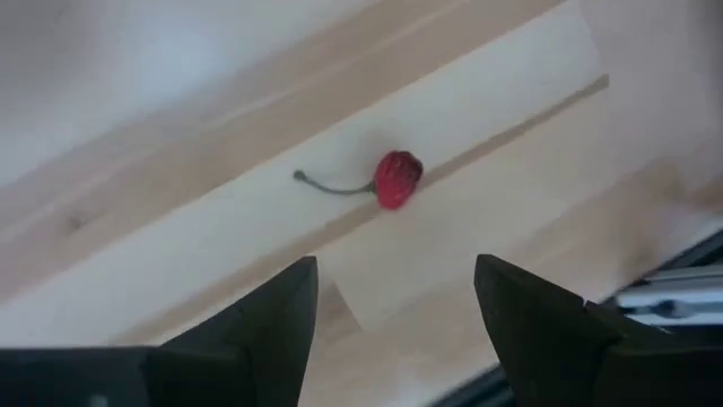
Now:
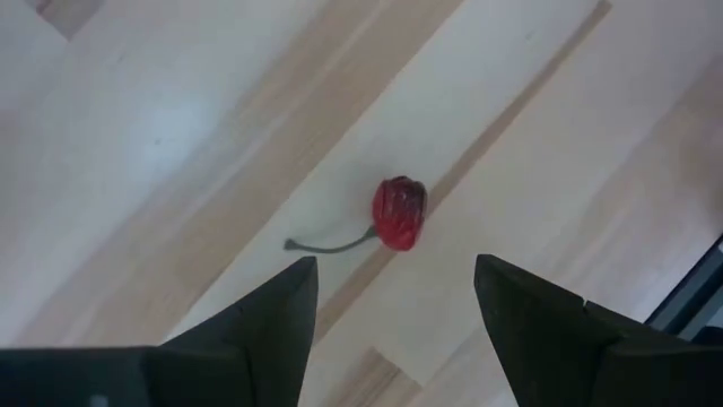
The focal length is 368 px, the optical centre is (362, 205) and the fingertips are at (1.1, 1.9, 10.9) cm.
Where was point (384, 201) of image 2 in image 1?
[388, 167]
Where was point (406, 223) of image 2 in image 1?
[401, 189]
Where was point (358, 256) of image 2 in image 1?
[351, 202]
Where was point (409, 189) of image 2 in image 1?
[412, 163]
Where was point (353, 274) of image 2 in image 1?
[342, 216]
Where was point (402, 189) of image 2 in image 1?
[407, 161]
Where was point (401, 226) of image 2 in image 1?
[396, 190]
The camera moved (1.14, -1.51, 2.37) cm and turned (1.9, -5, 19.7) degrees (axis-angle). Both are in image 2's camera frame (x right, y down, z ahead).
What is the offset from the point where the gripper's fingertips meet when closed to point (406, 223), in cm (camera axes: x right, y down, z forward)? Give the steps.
In image 1: (401, 189)
Lens distortion: small
With the camera's turn undone = (401, 189) rotated by (-1.9, 5, -19.7) degrees = (427, 183)
Parallax in y = 183 - 223 = -40 px
Pixels from centre = 183 - 205 = -22 px
Depth = (focal length · move down - pixels from centre · move ahead) / parallax = (368 · (-1.51) - (-22) · 2.37) / (-40) = (-555.68 - (-52.14)) / (-40) = -503.54 / (-40) = 12.6 cm
Right of the camera = (x - centre x) · depth / focal length = (406 - 362) · 12.6 / 368 = 1.5 cm
Down from the camera = (y - centre y) · depth / focal length = (223 - 205) · 12.6 / 368 = 0.6 cm
From the fingertips = (right, down, depth) - fingertips = (1.5, 0.6, 12.6) - (1.1, 1.9, 10.9) = (0.4, -1.3, 1.7) cm
Is that point where the fingertips would close? no
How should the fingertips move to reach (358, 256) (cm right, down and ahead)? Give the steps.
In image 1: (351, 202)
Lens distortion: small
With the camera's turn undone = (351, 202) rotated by (-1.9, 5, -19.7) degrees = (384, 212)
Parallax in y = 212 - 256 = -44 px
Pixels from centre = 212 - 205 = 7 px
Depth = (focal length · move down - pixels from centre · move ahead) / parallax = (368 · (-1.51) - 7 · 2.37) / (-44) = (-555.68 - 16.59) / (-44) = -572.27 / (-44) = 13.0 cm
Right of the camera = (x - centre x) · depth / focal length = (358 - 362) · 13.0 / 368 = -0.1 cm
Down from the camera = (y - centre y) · depth / focal length = (256 - 205) · 13.0 / 368 = 1.8 cm
From the fingertips = (right, down, depth) - fingertips = (-0.1, 1.8, 13.0) - (1.1, 1.9, 10.9) = (-1.2, -0.1, 2.1) cm
Is that point where the fingertips would close? no
